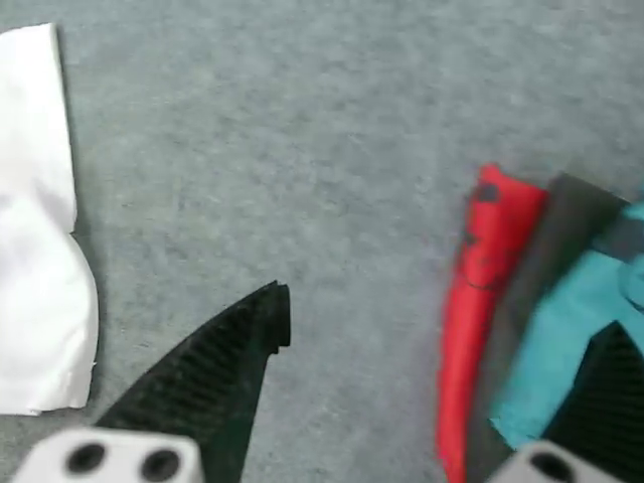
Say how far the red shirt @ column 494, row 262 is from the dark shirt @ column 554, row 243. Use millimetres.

27 mm

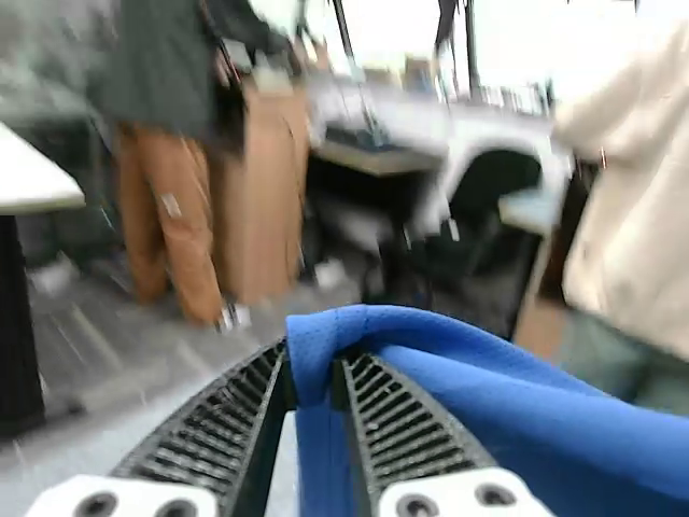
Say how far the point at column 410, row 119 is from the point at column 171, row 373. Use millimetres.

1391 mm

